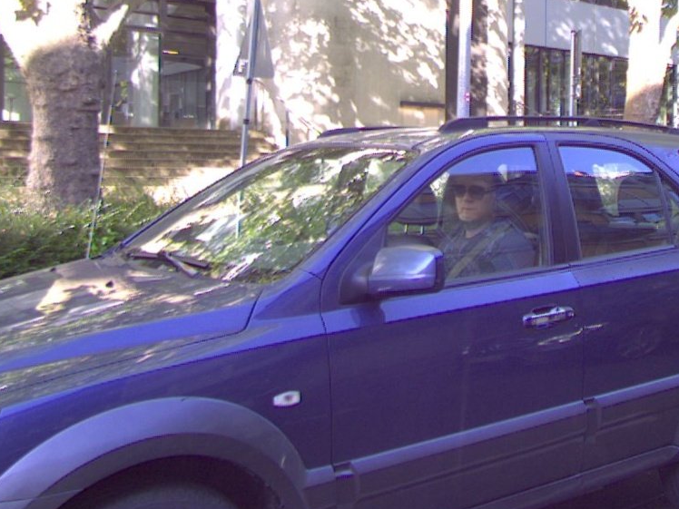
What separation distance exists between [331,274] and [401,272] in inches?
15.0

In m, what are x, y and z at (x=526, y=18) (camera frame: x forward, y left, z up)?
(28.56, -6.13, 7.42)

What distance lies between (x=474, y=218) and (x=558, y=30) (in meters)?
27.6

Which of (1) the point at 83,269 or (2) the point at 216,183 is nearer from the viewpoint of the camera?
(1) the point at 83,269

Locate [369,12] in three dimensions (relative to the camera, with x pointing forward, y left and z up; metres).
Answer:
(19.37, -0.65, 5.08)

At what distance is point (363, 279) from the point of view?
14.7ft

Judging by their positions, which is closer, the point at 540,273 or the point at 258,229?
the point at 258,229

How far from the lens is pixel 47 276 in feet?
10.3

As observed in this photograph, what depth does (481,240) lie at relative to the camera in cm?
358

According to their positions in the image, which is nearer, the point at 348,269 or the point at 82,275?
the point at 82,275

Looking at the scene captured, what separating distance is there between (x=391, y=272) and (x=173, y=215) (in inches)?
45.5

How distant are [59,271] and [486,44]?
19.3 meters

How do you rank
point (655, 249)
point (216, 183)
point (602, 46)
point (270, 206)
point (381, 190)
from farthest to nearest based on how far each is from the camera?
point (602, 46)
point (216, 183)
point (655, 249)
point (270, 206)
point (381, 190)

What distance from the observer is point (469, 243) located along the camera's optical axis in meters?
3.63

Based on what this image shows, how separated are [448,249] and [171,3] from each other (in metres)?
24.6

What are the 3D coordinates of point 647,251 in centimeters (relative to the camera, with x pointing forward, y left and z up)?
(355, -125, 1)

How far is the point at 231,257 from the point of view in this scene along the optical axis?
9.93 ft

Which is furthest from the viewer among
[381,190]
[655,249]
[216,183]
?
[216,183]

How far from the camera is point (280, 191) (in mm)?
3339

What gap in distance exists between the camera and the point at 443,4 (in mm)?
20464

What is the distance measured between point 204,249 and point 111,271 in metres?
0.31

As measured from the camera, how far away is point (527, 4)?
28486mm

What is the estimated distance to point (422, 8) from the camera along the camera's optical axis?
20.2 meters
